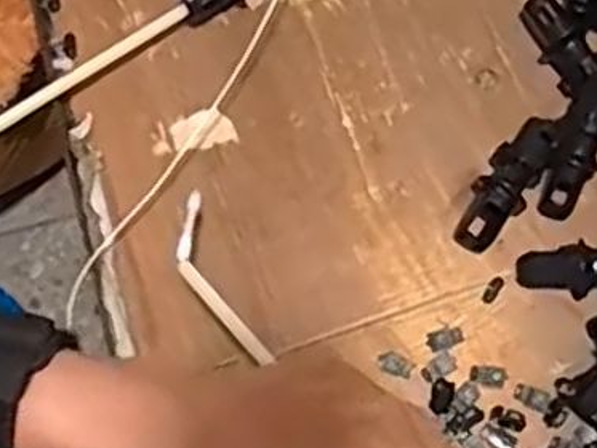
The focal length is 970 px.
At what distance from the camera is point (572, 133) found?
1.388 ft

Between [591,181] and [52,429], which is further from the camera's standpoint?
[591,181]

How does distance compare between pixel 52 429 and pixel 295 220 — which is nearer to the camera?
pixel 52 429

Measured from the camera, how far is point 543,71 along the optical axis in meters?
0.46

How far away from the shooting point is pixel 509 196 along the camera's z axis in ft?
1.40

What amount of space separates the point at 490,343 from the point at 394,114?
11.7 cm

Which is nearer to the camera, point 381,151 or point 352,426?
point 352,426

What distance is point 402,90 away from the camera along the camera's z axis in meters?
0.46

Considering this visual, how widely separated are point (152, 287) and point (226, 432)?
15.8 centimetres

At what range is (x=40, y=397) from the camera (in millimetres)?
285

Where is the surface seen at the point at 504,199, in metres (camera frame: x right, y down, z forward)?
(0.092, -0.011, 0.424)

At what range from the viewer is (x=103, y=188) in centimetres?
44.4

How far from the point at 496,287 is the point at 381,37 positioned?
13.3cm

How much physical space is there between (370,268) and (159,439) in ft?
0.56

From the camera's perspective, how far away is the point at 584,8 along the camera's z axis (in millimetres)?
445

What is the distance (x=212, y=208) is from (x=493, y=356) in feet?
0.46

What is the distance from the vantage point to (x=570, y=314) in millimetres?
423

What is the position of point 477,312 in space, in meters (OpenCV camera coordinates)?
(0.080, 0.040, 0.425)

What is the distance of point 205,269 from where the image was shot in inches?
17.10

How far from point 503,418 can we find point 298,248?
116 millimetres

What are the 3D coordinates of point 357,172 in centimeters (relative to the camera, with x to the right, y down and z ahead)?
(2.8, -2.4, 44.5)
